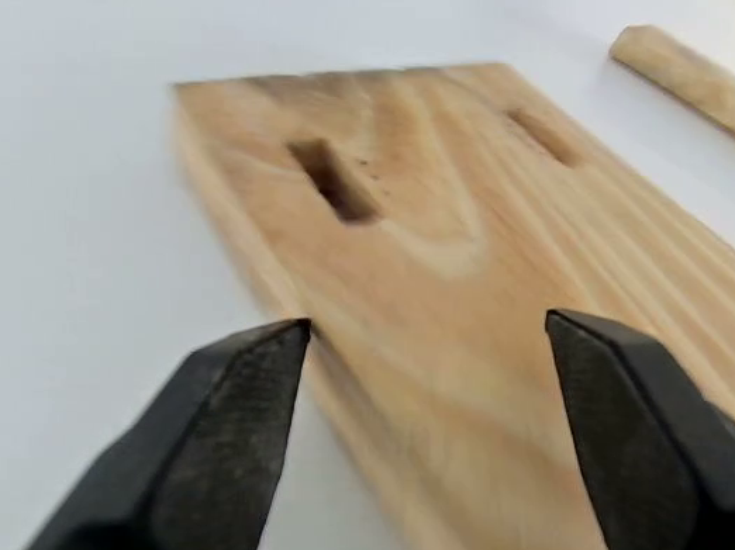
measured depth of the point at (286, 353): 83 millimeters
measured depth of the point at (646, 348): 65 millimeters
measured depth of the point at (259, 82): 156 millimeters
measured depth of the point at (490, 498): 79 millimeters
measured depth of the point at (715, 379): 115 millimeters
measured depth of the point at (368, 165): 141 millimeters
